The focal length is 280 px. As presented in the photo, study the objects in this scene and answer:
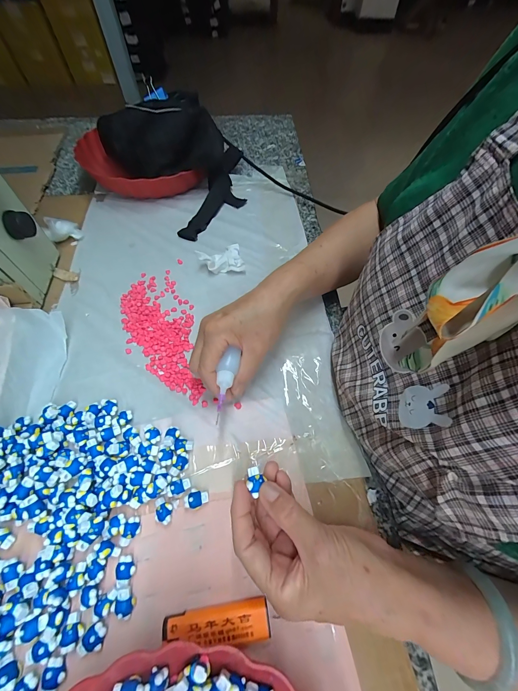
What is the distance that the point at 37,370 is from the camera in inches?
12.86

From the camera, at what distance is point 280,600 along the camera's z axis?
7.11 inches

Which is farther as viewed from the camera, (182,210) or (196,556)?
(182,210)

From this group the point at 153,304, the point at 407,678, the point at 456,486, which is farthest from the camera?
the point at 153,304

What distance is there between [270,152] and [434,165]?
0.488 meters

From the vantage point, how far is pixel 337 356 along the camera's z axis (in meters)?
0.306

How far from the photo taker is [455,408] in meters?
0.179

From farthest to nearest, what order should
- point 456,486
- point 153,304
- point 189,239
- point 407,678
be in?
point 189,239 > point 153,304 > point 407,678 > point 456,486

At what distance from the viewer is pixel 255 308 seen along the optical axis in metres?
0.271

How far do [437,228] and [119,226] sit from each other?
0.456m

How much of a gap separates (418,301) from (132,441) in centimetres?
29.4

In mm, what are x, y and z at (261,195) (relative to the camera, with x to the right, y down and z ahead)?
(4, -276, 512)

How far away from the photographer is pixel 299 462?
27.8cm

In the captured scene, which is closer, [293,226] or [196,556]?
[196,556]

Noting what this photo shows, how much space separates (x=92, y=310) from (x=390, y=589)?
0.417m

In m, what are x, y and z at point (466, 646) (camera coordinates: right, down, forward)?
(0.127, 0.184, 0.170)

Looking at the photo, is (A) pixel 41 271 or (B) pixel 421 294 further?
(A) pixel 41 271

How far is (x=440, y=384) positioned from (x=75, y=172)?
733 millimetres

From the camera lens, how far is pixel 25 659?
208 millimetres

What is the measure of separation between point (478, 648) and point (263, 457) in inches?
7.24

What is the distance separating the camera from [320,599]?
0.582 ft

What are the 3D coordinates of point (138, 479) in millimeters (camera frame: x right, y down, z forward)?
(-112, 124, 257)

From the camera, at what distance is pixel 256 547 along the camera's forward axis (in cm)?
20.2
